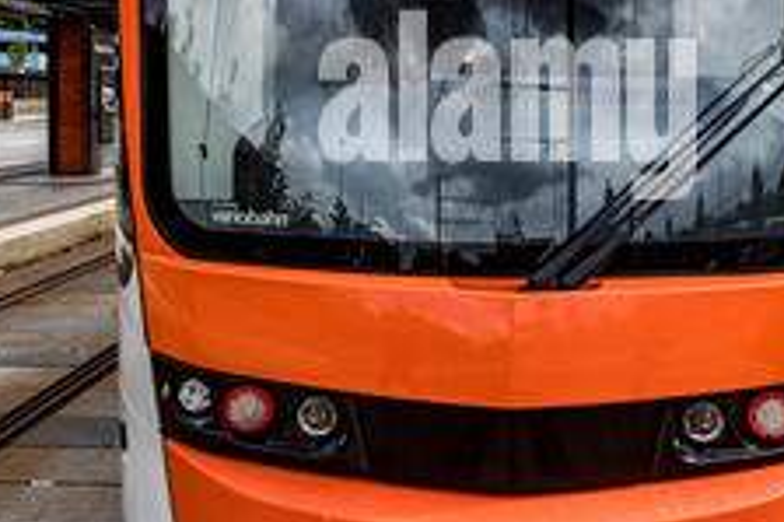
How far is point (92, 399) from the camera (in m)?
4.676
